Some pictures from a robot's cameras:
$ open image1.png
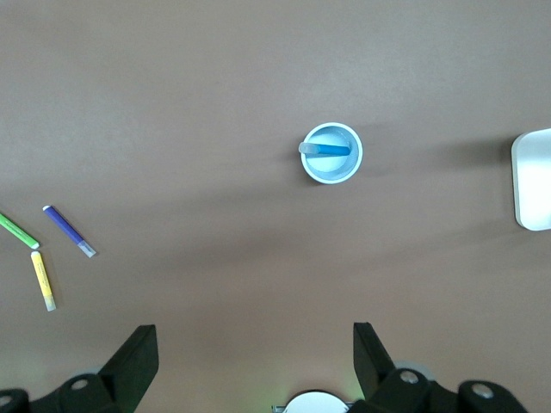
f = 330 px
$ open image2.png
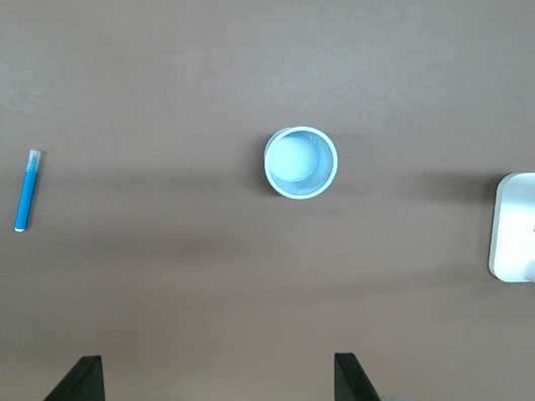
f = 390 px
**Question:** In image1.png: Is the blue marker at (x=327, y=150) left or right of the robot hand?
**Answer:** right

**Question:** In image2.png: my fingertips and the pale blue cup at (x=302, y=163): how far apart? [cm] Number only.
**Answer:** 44.2

